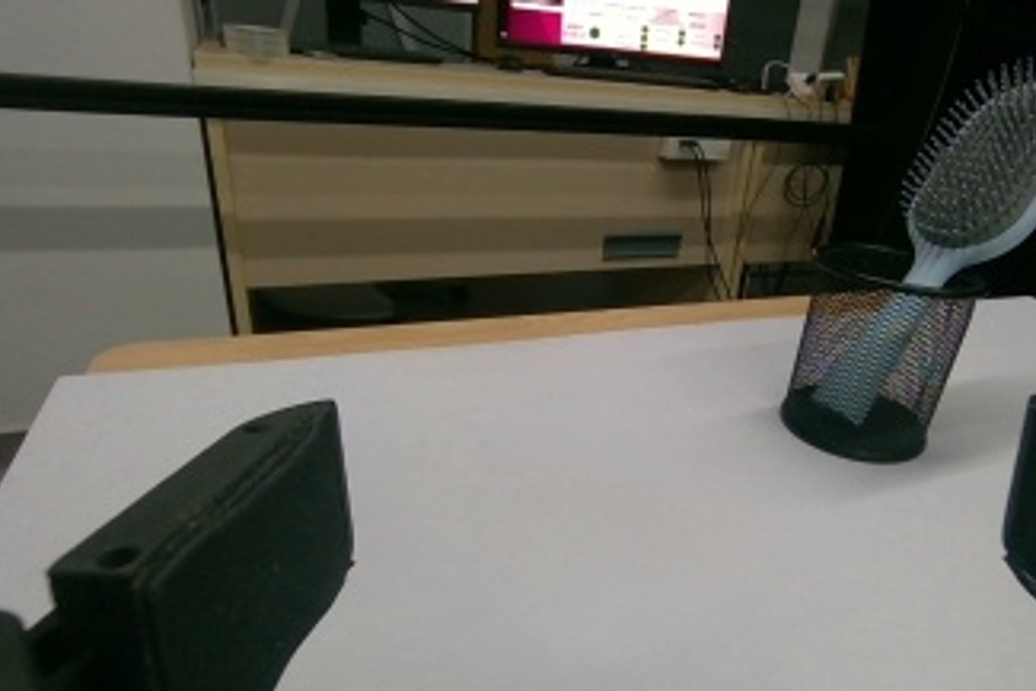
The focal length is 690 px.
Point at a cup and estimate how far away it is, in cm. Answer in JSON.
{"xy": [887, 326], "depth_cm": 34.0}
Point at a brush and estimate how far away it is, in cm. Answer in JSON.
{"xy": [1012, 138], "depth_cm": 35.7}
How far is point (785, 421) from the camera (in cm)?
39.8
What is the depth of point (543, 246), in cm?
158.1
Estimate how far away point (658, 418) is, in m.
0.390
